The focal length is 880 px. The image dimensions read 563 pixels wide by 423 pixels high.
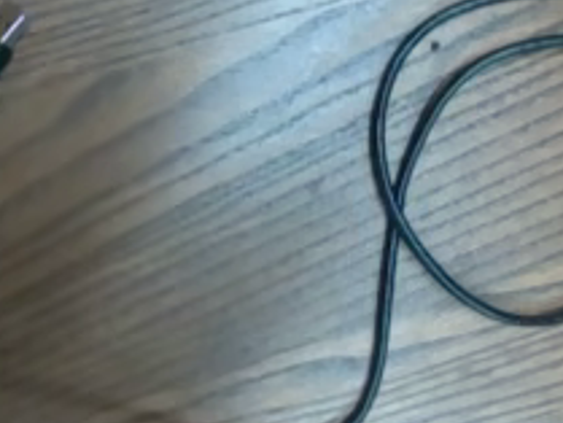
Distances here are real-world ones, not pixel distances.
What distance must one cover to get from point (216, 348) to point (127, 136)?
0.086 m

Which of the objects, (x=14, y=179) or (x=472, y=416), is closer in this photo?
(x=14, y=179)

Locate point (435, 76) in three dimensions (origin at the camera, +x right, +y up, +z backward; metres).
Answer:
(0.059, 0.051, -0.331)

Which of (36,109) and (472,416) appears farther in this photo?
(472,416)

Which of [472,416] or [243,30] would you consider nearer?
[243,30]

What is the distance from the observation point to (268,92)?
0.326 m

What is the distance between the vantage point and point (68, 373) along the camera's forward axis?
0.330 metres

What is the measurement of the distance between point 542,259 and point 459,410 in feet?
0.225

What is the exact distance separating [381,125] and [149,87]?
8.6 centimetres

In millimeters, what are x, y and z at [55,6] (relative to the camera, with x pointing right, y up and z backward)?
(-79, 73, -318)

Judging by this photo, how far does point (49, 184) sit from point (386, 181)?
0.404ft

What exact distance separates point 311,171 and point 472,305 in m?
0.083

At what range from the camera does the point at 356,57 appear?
32.8 cm

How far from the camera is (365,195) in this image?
333 millimetres

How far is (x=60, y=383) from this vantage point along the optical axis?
13.00 inches

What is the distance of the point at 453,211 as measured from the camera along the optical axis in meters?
0.336

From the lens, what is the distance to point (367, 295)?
1.105 feet

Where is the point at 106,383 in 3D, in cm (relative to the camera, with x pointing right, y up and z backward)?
(-6.4, -6.4, -33.2)

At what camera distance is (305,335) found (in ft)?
1.103

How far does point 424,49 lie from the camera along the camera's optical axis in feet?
1.081

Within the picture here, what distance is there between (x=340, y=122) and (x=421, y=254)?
0.194ft
